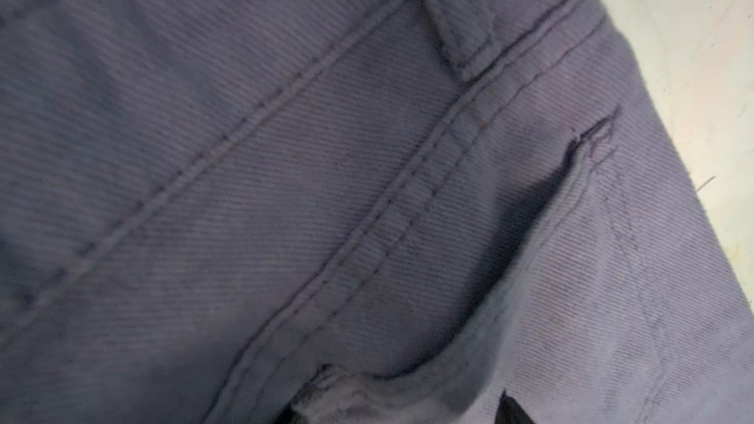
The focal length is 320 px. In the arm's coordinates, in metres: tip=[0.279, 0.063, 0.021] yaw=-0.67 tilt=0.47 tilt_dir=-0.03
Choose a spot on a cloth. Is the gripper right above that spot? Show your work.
Cloth: at (321, 181)
Going straight down, the gripper lands at: (401, 385)
Offset right in the picture ≈ -0.020 m
Offset up in the picture ≈ 0.059 m
Picture right, in the arm's axes = (cos(yaw), sin(yaw)) = (cos(-0.67), sin(-0.67)) = (0.784, -0.621)
Picture up, in the arm's axes = (-sin(yaw), cos(yaw)) = (0.621, 0.784)
Move = offset right · picture right + offset up · picture up = -0.020 · (0.784, -0.621) + 0.059 · (0.621, 0.784) = (0.021, 0.059) m
Target = tip + move = (0.279, 0.063) + (0.021, 0.059) = (0.300, 0.122) m
Distance to move = √(0.021² + 0.059²) = 0.063 m
Lined up (within 0.02 m)? 0.063 ≥ 0.02, so no
